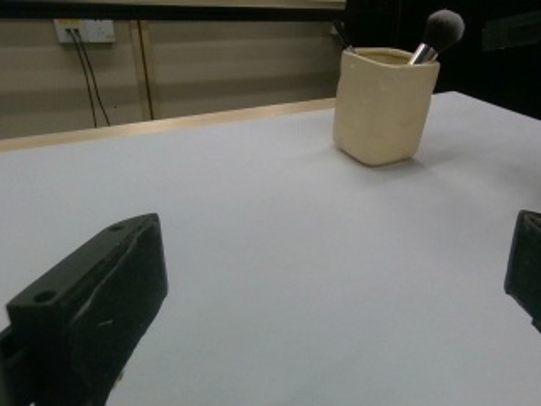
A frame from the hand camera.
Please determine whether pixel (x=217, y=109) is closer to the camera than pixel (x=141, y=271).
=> No
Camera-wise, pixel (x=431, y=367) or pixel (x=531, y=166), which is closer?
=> Pixel (x=431, y=367)
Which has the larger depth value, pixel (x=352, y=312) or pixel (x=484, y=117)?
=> Pixel (x=484, y=117)
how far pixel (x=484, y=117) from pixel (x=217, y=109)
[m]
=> 1.282 metres
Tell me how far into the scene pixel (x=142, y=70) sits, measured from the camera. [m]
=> 1.437 metres
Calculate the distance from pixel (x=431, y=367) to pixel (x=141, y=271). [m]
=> 0.177 metres
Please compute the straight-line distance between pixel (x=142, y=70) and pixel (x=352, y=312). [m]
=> 1.447 metres
